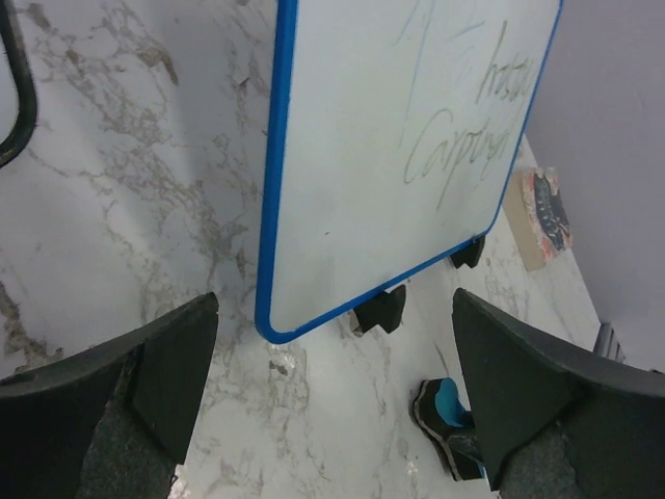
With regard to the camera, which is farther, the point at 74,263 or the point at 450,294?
the point at 450,294

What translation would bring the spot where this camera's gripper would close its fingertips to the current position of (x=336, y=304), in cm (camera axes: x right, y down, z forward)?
(0.0, 1.1, 7.5)

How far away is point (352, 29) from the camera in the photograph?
157mm

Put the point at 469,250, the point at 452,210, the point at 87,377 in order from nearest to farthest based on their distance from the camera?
the point at 87,377
the point at 452,210
the point at 469,250

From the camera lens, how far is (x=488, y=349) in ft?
0.373

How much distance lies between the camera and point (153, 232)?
0.627 ft

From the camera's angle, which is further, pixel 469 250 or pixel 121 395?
pixel 469 250

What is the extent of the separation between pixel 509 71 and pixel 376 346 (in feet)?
0.723

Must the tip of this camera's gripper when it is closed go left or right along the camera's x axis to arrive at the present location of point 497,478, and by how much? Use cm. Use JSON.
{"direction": "right", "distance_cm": 4.3}

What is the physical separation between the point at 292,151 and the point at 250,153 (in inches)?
3.98

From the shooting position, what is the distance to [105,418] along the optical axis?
0.254 feet

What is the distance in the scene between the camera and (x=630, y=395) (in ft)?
0.200

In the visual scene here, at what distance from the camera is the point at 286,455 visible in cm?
20.7

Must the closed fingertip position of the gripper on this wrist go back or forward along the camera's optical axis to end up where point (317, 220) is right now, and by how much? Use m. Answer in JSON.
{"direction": "forward", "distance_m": 0.035}

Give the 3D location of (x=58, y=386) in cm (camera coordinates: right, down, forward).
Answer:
(-4.7, 2.3, 6.8)

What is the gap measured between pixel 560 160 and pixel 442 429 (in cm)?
63.8

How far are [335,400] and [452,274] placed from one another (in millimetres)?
191

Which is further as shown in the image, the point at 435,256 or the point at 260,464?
the point at 435,256

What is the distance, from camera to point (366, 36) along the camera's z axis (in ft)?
0.540

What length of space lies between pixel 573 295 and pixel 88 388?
27.96 inches

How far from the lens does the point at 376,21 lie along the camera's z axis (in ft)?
0.545

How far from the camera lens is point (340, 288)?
22.1 cm

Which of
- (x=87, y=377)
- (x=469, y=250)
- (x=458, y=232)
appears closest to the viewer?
(x=87, y=377)

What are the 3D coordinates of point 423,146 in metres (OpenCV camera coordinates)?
(0.049, -0.060, 0.235)

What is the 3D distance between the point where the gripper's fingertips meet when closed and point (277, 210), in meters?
0.043

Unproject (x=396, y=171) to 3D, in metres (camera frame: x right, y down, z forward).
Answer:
(0.032, -0.043, 0.222)

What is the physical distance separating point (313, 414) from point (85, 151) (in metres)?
0.174
